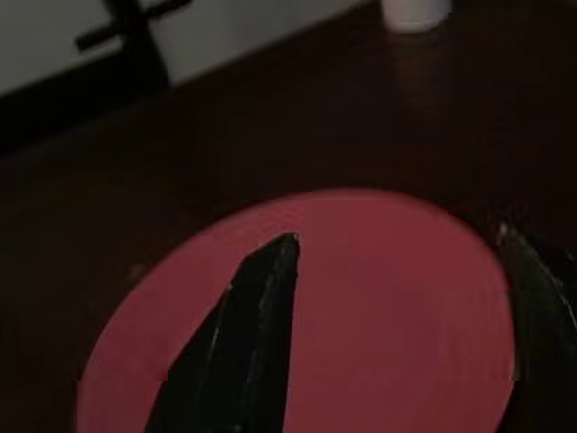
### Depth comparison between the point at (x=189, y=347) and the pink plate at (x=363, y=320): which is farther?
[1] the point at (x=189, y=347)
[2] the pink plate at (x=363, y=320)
2

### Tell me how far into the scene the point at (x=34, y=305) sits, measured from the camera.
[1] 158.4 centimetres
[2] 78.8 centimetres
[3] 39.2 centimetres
3

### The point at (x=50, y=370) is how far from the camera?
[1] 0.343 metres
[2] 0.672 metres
1

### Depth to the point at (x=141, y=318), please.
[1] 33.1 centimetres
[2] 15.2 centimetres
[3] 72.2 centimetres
1

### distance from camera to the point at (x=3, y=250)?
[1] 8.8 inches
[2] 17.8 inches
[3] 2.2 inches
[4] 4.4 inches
2

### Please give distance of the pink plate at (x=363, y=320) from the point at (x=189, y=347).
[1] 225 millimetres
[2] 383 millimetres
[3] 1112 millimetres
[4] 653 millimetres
1

